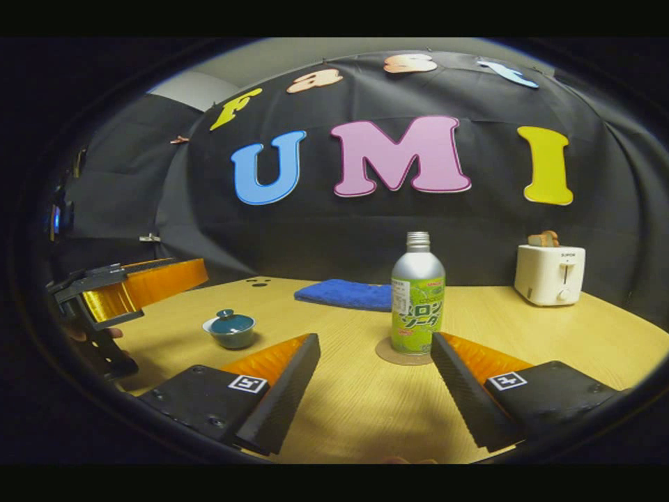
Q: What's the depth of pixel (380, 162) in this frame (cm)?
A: I'd say 49.2 centimeters.
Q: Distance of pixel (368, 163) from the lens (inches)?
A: Approximately 19.9 inches.
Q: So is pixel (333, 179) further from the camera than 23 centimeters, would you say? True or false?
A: True
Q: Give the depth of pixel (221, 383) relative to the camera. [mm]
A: Close to 63 millimeters.
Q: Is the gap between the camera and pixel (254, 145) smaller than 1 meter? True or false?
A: True
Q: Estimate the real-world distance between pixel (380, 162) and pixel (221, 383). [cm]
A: About 56.2 centimeters.
